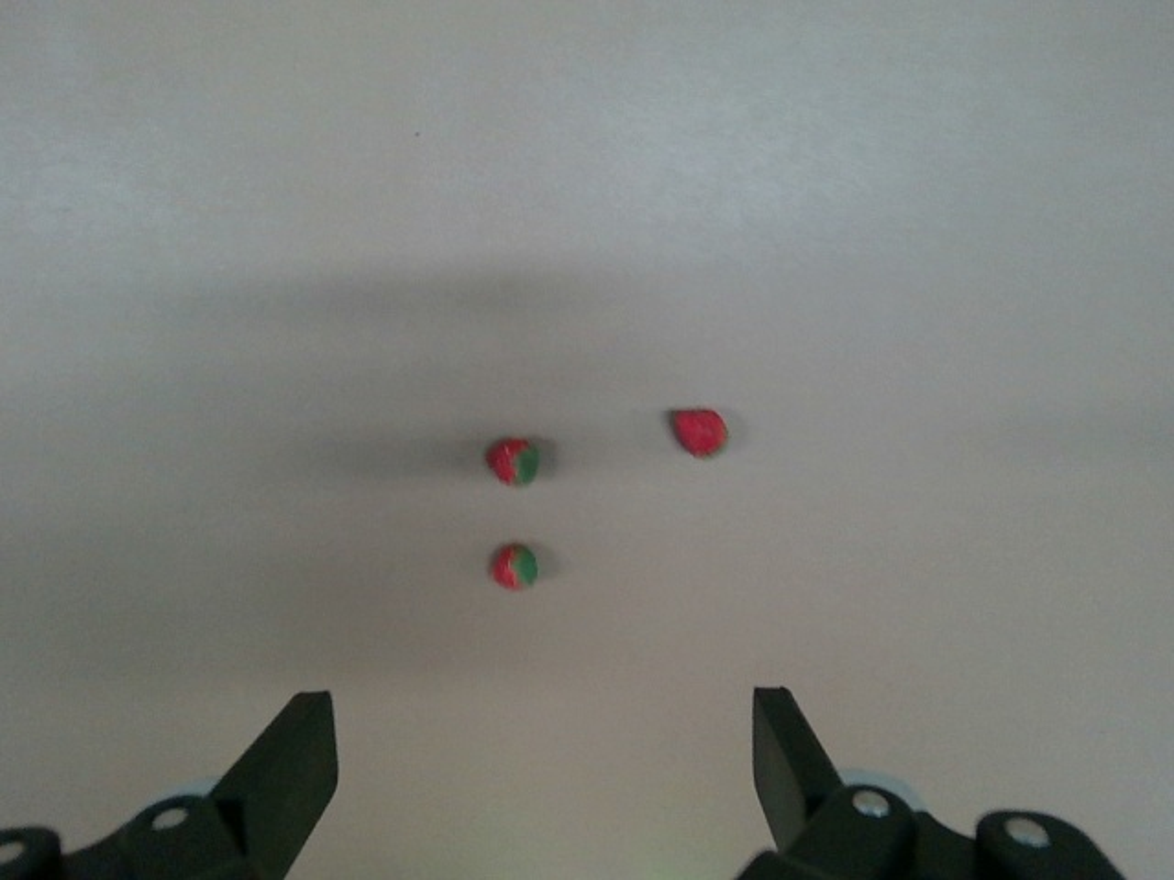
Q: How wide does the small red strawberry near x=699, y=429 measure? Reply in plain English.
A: Roughly 1.3 inches.
